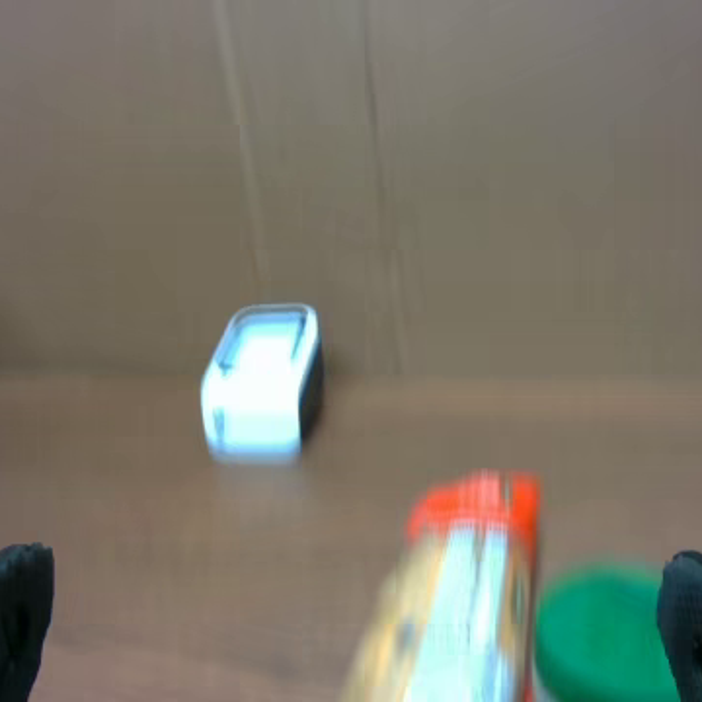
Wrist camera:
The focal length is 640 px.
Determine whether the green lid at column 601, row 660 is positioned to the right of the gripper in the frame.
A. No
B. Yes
B
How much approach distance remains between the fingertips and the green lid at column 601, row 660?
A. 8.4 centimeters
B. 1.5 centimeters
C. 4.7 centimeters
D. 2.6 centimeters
A
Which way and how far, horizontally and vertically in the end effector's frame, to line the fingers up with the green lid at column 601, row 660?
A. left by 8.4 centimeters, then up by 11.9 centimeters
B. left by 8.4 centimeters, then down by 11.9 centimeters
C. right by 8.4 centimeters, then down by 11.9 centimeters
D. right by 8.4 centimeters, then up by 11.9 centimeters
C
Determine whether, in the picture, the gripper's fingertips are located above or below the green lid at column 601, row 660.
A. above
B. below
A
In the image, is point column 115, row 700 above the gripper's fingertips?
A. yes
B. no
B
